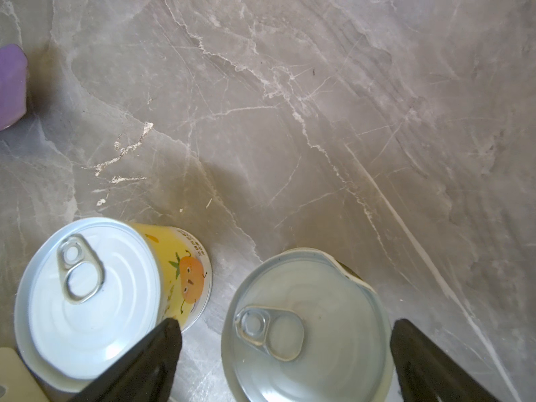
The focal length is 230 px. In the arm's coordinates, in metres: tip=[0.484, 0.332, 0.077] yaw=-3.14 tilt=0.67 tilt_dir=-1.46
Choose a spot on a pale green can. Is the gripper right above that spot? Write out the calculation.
Pale green can: pixel (305, 330)
Spot straight below the gripper: (283, 328)
Error right in the image ≈ 0.009 m
Error up in the image ≈ -0.001 m
Image right, in the arm's axes = (cos(yaw), sin(yaw)) = (cos(-3.14), sin(-3.14)) = (-1.000, -0.002)
Image up, in the arm's axes = (-sin(yaw), cos(yaw)) = (0.002, -1.000)
Move = error right × image right + error up × image up = 0.009 × (-1.000, -0.002) + (-0.001) × (0.002, -1.000) = (-0.009, 0.001) m
Target = tip + move = (0.484, 0.332) + (-0.009, 0.001) = (0.475, 0.333) m
Distance to move = √((-0.009)² + 0.001²) = 0.009 m
Lined up (within 0.02 m)? 0.009 < 0.02, so yes
